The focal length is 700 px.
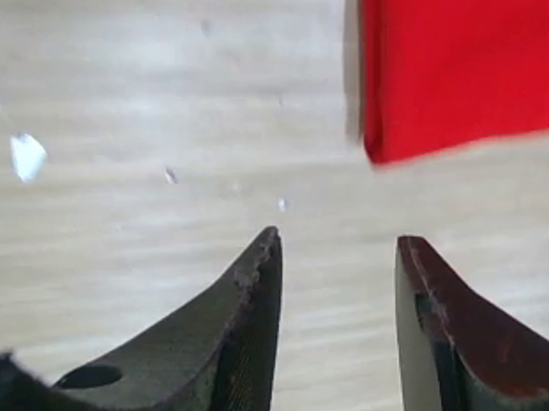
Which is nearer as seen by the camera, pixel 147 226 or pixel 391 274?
pixel 147 226

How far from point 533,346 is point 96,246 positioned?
19.9cm

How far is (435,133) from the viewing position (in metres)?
0.253

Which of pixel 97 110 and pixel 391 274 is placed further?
pixel 391 274

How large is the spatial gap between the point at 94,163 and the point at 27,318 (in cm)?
7.0

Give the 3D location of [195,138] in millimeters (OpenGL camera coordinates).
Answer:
(-27, 23, -243)

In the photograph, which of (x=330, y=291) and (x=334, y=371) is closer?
(x=330, y=291)

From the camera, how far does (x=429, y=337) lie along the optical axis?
88 mm

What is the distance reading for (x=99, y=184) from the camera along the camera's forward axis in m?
0.244

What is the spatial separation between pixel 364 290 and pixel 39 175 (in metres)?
0.142

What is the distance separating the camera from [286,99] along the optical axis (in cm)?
24.3

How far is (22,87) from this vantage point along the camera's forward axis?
219mm

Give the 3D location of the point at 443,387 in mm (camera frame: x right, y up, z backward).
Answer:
(18, -20, -74)

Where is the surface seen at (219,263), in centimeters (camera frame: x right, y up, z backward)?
(-2.1, -2.2, -27.6)

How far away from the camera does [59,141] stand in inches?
9.14

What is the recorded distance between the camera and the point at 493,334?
0.088 metres

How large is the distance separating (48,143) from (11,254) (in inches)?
1.80

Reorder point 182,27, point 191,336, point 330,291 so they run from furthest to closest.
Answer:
point 330,291, point 182,27, point 191,336

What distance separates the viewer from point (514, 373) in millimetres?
73

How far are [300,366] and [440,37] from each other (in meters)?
0.165

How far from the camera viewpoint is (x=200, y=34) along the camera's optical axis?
22.2cm

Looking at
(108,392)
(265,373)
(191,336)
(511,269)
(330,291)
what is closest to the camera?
(108,392)

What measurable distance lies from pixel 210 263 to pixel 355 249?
6.0cm
